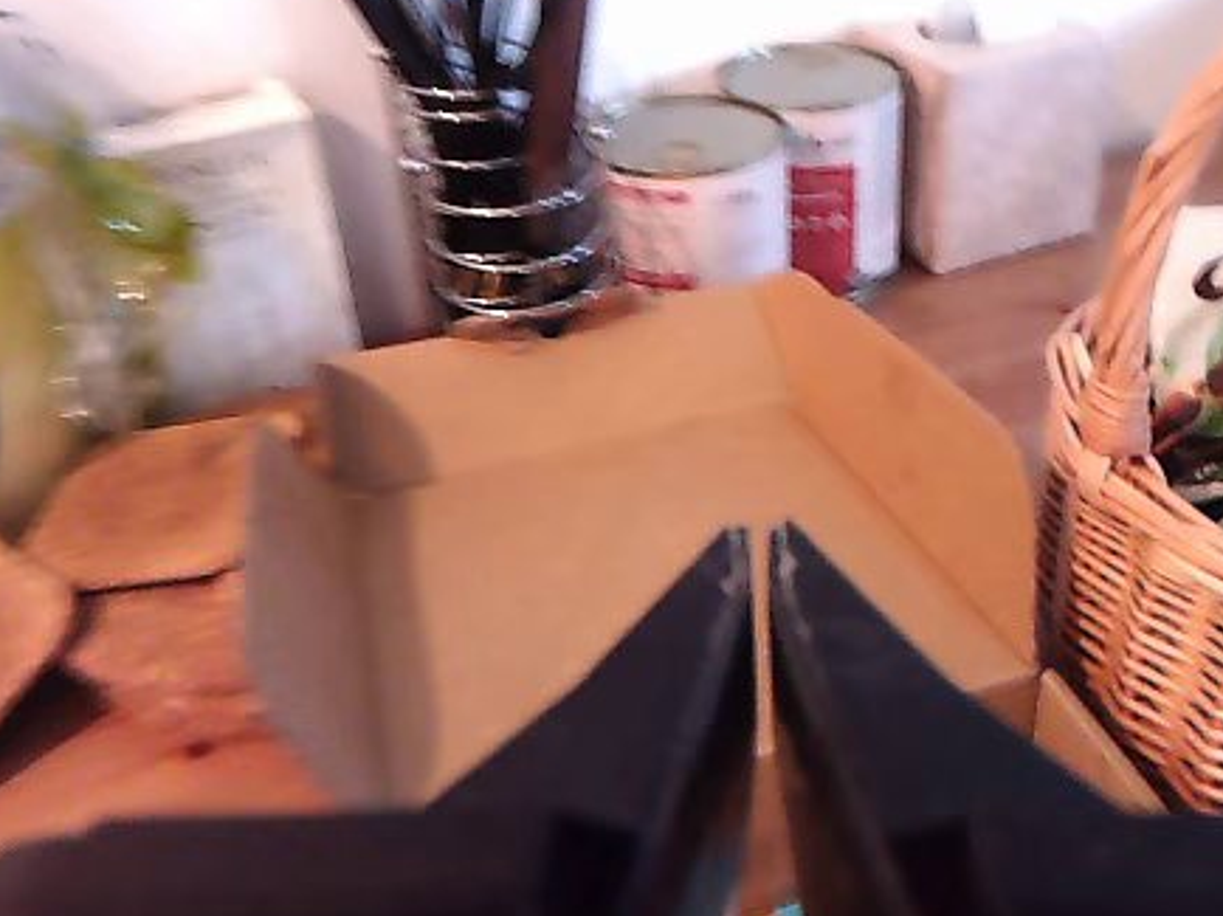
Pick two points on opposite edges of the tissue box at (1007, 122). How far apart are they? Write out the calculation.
True size ≈ 12.1 cm
Edge pixels: (905, 149), (1106, 96)
Size in pixels = √((1106 − 905)² + (149 − 96)²) = 208 px
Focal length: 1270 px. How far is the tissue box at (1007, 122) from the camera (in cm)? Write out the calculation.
Depth = focal length × true size ÷ size in pixels = 1270 × 12.1 ÷ 208 = 73.9 cm
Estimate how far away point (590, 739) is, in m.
0.088
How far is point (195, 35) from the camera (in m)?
0.613
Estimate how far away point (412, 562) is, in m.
0.464
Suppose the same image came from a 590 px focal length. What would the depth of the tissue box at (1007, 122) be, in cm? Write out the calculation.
Depth = focal length × true size ÷ size in pixels = 590 × 12.1 ÷ 208 = 34.3 cm
